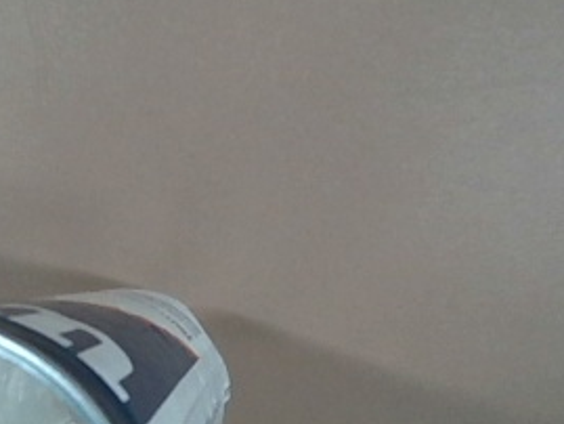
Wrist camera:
Q1. For this image, is the camera closer to the can @ column 105, row 351 or not, when compared with the surface at column 235, row 183?
A1. Yes.

Q2. Depth to the surface at column 397, row 43, please. Tell me briefly.
A2. Maybe 33.7cm.

Q3. 20cm — is the surface at column 462, row 366 closer than that to the camera?
A3. No.

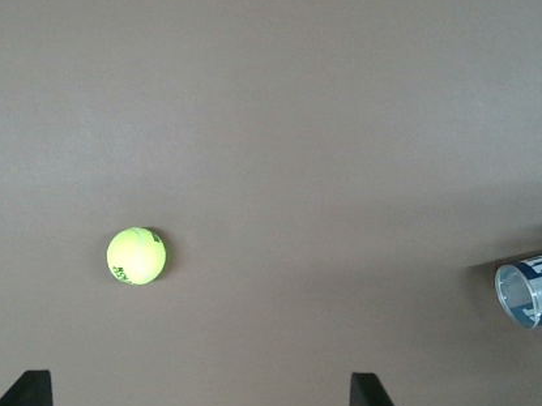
Q4. Depth to the surface at column 498, row 196, please. Tell me briefly.
A4. Maybe 64.4cm.

Q5. 81cm — is the surface at column 110, row 385 closer than that to the camera?
A5. Yes.

